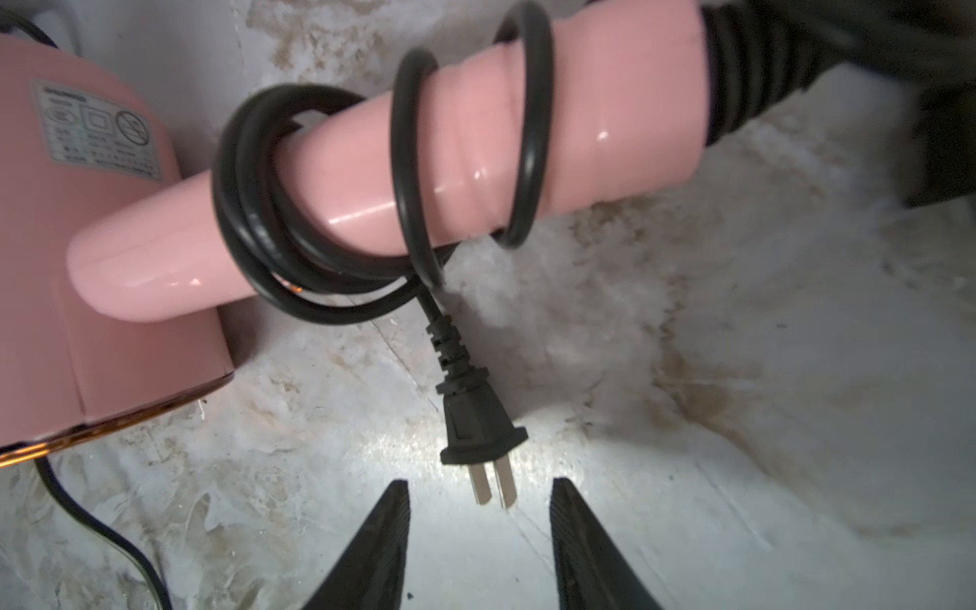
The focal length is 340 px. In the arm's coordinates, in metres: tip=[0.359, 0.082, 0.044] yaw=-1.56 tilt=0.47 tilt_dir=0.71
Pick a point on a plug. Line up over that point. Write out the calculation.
Plug: at (475, 417)
Spot straight below the gripper: (497, 469)
Offset right in the picture ≈ -0.006 m
Offset up in the picture ≈ 0.017 m
Picture right, in the arm's axes = (cos(yaw), sin(yaw)) = (cos(-1.56), sin(-1.56)) = (0.011, -1.000)
Picture up, in the arm's axes = (-sin(yaw), cos(yaw)) = (1.000, 0.011)
Move = offset right * picture right + offset up * picture up = -0.006 * (0.011, -1.000) + 0.017 * (1.000, 0.011) = (0.017, 0.006) m
Goal = tip + move = (0.359, 0.082) + (0.017, 0.006) = (0.376, 0.088) m
Length of the move = sqrt(0.017^2 + 0.006^2) = 0.018 m
Already lined up (within 0.02 m)? 0.018 < 0.02, so yes
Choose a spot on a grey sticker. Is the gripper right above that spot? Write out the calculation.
Grey sticker: at (97, 130)
Spot straight below the gripper: (497, 469)
Offset right in the picture ≈ -0.128 m
Offset up in the picture ≈ 0.100 m
Picture right, in the arm's axes = (cos(yaw), sin(yaw)) = (cos(-1.56), sin(-1.56)) = (0.011, -1.000)
Picture up, in the arm's axes = (-sin(yaw), cos(yaw)) = (1.000, 0.011)
Move = offset right * picture right + offset up * picture up = -0.128 * (0.011, -1.000) + 0.100 * (1.000, 0.011) = (0.099, 0.129) m
Goal = tip + move = (0.359, 0.082) + (0.099, 0.129) = (0.458, 0.211) m
Length of the move = sqrt(0.099^2 + 0.129^2) = 0.163 m
Lined up (within 0.02 m)? 0.163 >= 0.02, so no
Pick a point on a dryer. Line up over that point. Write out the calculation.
Dryer: at (105, 238)
Spot straight below the gripper: (497, 469)
Offset right in the picture ≈ -0.104 m
Offset up in the picture ≈ 0.067 m
Picture right, in the arm's axes = (cos(yaw), sin(yaw)) = (cos(-1.56), sin(-1.56)) = (0.011, -1.000)
Picture up, in the arm's axes = (-sin(yaw), cos(yaw)) = (1.000, 0.011)
Move = offset right * picture right + offset up * picture up = -0.104 * (0.011, -1.000) + 0.067 * (1.000, 0.011) = (0.066, 0.105) m
Goal = tip + move = (0.359, 0.082) + (0.066, 0.105) = (0.425, 0.187) m
Length of the move = sqrt(0.066^2 + 0.105^2) = 0.124 m
Already lined up (within 0.02 m)? 0.124 >= 0.02, so no
